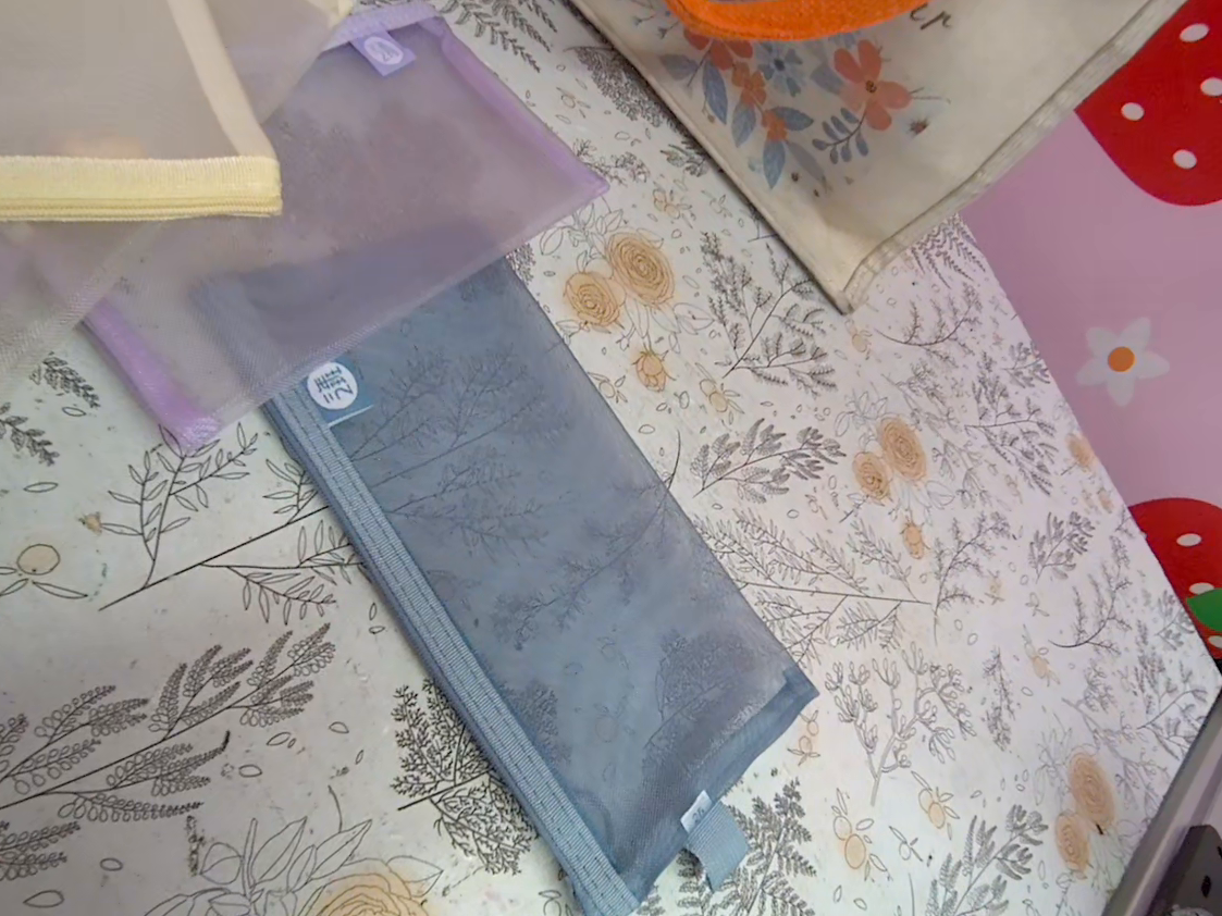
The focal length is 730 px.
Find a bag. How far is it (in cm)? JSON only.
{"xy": [622, 685], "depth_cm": 26.3}
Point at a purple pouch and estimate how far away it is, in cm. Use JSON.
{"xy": [427, 169], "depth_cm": 29.7}
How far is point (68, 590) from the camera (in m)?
0.188
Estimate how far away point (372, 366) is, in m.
0.256
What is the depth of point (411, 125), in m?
0.302
